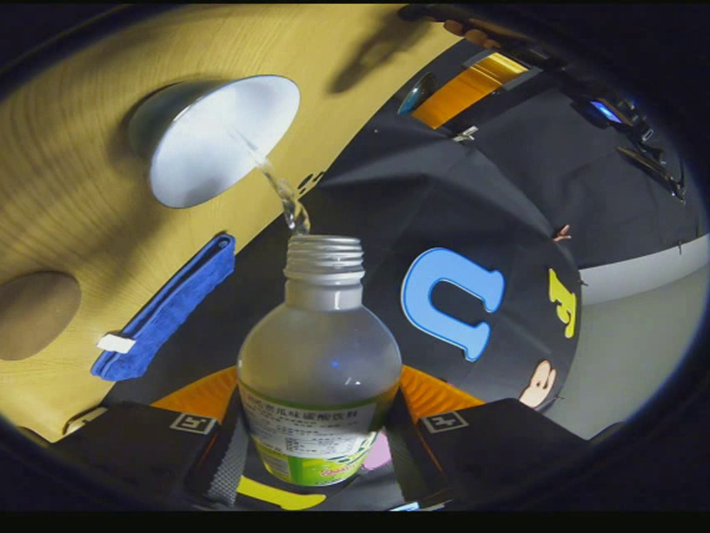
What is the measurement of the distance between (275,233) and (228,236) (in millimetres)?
243

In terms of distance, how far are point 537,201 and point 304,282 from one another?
69.0 centimetres

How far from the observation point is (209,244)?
1.060 ft

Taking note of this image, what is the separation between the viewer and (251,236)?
21.18 inches

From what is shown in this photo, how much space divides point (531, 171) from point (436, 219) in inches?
12.72

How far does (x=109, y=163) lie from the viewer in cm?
8.0

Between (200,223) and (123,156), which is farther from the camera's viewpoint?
(200,223)

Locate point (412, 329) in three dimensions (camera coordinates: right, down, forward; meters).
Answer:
(0.134, 0.162, 0.579)

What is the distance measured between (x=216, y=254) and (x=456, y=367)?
58.9 centimetres

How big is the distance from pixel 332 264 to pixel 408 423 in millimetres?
71

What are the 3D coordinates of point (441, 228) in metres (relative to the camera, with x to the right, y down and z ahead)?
(0.203, -0.098, 0.582)

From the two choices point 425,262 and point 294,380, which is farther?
point 425,262

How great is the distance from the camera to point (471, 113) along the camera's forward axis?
544 mm

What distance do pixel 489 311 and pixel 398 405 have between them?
0.62 metres

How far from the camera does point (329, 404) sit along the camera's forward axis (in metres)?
0.08

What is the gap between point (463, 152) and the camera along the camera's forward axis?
555 mm

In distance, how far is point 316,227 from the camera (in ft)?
1.97

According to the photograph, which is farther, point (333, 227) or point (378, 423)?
point (333, 227)

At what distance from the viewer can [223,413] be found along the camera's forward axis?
0.246 ft

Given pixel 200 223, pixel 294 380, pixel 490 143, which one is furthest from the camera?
pixel 490 143

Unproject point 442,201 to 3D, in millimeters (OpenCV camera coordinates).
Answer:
(209, -168, 576)

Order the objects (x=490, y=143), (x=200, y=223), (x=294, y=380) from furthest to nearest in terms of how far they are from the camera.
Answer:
(x=490, y=143) > (x=200, y=223) > (x=294, y=380)

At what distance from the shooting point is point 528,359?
1.867 ft
